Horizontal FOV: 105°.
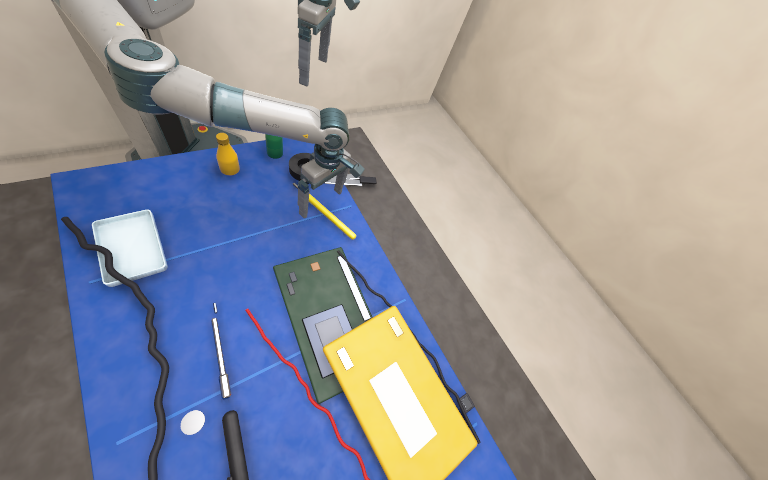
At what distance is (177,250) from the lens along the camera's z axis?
2.498 feet

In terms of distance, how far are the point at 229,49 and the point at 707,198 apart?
2554mm

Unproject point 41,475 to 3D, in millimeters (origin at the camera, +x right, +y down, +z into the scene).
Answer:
(-595, 409, 517)

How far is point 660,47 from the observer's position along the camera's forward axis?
1453 mm

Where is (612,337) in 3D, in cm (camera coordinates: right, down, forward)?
(148.0, 63.2, 193.0)

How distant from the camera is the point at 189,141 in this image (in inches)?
58.33

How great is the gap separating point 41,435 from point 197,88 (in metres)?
0.688

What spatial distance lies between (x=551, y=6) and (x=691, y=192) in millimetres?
1313

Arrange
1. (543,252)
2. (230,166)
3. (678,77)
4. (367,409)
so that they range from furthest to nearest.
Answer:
(543,252), (678,77), (230,166), (367,409)

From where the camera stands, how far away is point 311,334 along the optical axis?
72.8 centimetres

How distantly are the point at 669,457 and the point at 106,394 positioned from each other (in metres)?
2.500

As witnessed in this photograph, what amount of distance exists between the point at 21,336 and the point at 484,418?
3.392 feet

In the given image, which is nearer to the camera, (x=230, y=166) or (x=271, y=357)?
(x=271, y=357)

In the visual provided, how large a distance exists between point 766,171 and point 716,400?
4.276 feet

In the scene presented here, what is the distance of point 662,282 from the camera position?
68.71 inches

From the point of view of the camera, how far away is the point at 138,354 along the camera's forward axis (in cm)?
63.3

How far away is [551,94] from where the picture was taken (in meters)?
1.934

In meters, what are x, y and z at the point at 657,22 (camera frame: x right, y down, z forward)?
(1.318, -1.048, 1.435)

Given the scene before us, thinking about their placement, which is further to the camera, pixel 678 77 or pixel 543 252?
pixel 543 252

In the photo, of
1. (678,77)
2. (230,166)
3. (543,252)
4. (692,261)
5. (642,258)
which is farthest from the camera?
(543,252)

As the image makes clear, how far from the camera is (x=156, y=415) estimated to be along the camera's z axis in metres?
0.583

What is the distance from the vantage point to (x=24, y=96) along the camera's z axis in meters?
1.331
